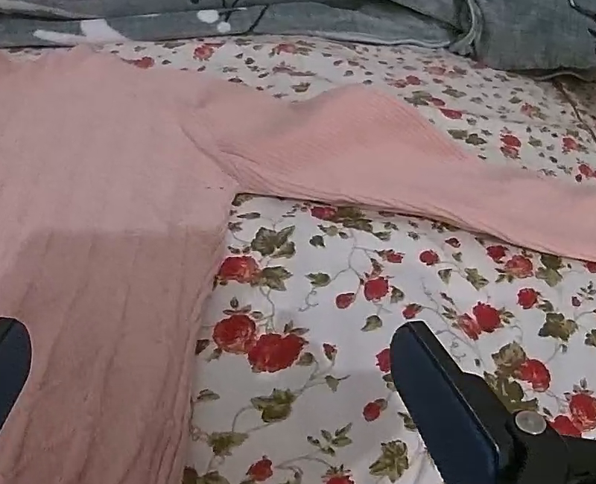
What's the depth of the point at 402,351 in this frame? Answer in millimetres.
~113 millimetres
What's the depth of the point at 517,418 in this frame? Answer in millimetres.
~77 millimetres
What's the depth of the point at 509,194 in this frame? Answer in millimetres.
~299 millimetres
